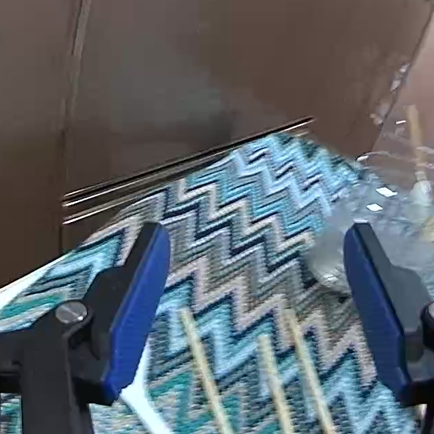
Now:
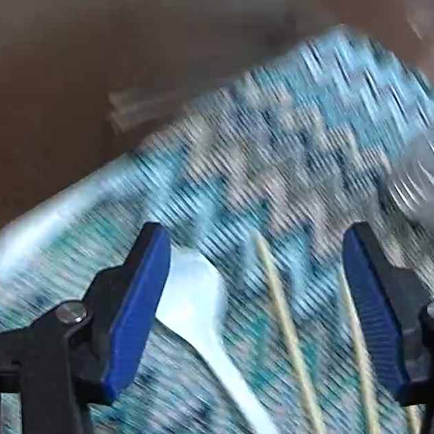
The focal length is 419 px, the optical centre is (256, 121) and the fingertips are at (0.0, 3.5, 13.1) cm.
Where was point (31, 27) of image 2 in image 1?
out of view
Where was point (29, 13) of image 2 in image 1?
out of view
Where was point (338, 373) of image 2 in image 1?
[259, 423]
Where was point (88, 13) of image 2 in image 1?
[34, 127]
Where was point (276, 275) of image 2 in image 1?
[198, 341]
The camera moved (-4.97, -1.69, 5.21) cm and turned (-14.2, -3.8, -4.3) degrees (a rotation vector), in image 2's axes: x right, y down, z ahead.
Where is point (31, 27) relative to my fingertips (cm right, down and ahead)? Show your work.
In image 1: out of view, so can't triangulate
Estimated depth ≈ 27.7 cm
Right of the camera ≈ -17.0 cm
Down from the camera ≈ -7.0 cm
Offset = (right, down, depth) - fingertips = (-17.0, -7.0, 27.7) - (0.0, 3.5, 13.1) = (-17.0, -10.5, 14.6) cm
Between the fingers? no
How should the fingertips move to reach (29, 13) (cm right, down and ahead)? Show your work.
In image 1: out of view, so can't triangulate
Estimated depth ≈ 26.7 cm
Right of the camera ≈ -16.6 cm
Down from the camera ≈ -7.9 cm
Offset = (right, down, depth) - fingertips = (-16.6, -7.9, 26.7) - (0.0, 3.5, 13.1) = (-16.6, -11.4, 13.6) cm
Between the fingers? no
